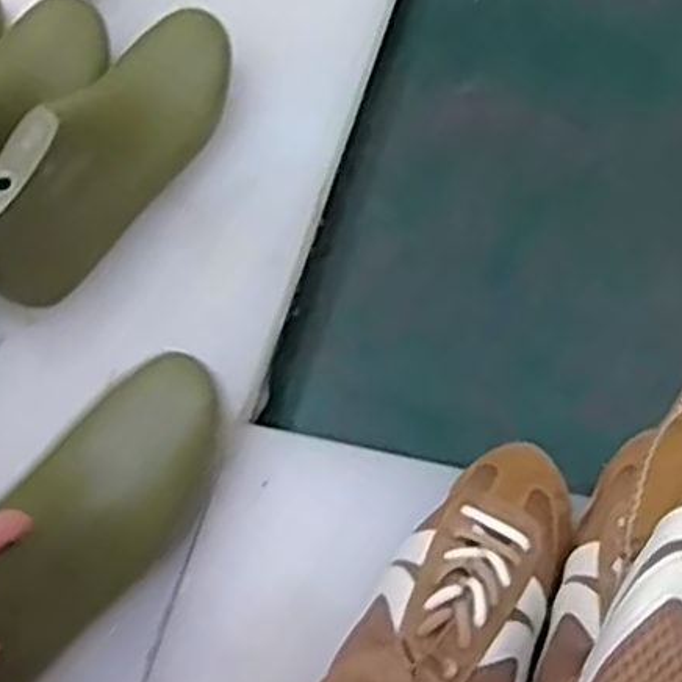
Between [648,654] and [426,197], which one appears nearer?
[648,654]

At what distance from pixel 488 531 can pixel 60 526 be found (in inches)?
8.78

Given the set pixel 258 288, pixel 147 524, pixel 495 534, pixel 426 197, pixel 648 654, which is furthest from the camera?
pixel 426 197

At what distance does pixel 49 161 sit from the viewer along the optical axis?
1.947ft

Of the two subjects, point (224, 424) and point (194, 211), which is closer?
point (224, 424)

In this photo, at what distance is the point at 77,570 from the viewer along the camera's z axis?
53.0 cm

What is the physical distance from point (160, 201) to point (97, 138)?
0.210 feet

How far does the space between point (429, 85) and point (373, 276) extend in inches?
7.24

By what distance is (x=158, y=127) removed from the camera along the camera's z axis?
66.8cm

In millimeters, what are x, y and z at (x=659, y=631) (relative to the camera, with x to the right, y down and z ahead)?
(97, 88, 292)

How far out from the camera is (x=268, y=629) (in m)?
0.538

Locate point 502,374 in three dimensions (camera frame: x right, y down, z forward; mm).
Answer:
(111, 23, 657)

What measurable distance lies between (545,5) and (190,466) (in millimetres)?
508

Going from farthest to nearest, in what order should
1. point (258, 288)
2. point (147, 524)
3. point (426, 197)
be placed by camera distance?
1. point (426, 197)
2. point (258, 288)
3. point (147, 524)

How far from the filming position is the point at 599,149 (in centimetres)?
73.0

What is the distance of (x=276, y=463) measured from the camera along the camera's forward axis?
57.5 centimetres

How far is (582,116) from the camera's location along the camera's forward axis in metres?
0.748

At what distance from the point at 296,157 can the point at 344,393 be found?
0.548ft

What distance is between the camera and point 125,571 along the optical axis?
0.542 m

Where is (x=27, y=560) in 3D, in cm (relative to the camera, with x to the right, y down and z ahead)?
(-15.9, 11.2, 51.8)

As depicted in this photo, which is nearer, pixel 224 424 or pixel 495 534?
pixel 495 534

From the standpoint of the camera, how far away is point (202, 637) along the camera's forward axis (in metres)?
0.534

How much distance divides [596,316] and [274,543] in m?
0.278
